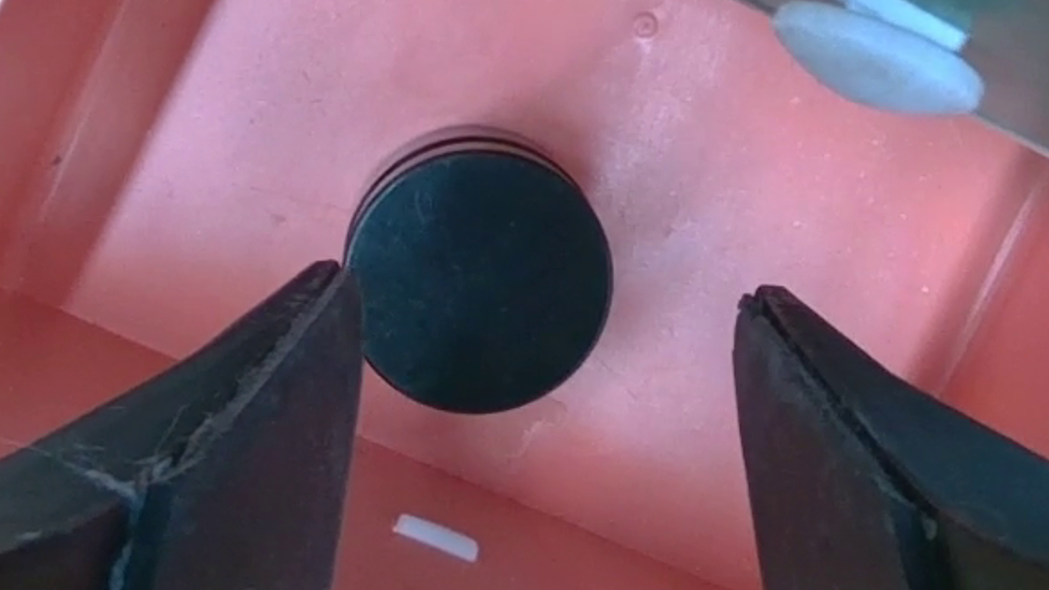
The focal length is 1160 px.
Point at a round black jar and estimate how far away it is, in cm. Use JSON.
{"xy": [477, 270], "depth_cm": 20.3}
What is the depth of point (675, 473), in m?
0.261
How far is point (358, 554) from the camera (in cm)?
18.8
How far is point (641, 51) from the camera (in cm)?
25.5
